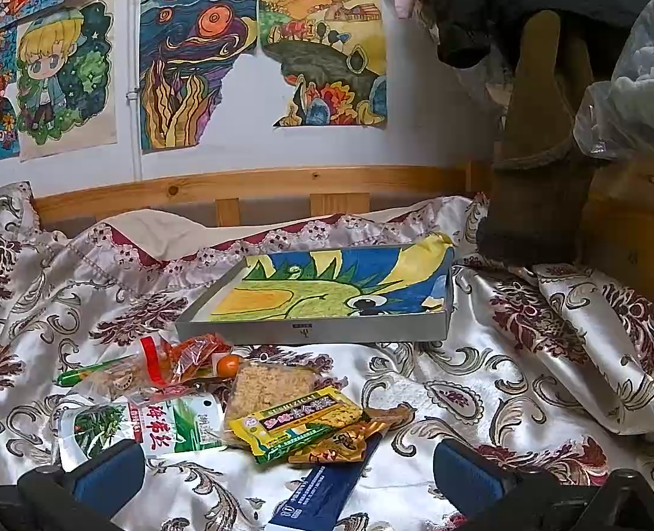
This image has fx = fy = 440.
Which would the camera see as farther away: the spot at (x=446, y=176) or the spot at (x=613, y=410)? The spot at (x=446, y=176).
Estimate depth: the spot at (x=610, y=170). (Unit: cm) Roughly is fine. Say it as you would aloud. Fifty-three centimetres.
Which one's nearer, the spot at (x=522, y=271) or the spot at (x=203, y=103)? The spot at (x=522, y=271).
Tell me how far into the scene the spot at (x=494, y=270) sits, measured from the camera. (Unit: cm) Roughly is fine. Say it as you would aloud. Sixty centimetres.
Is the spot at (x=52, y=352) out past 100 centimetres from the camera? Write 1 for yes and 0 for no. 0
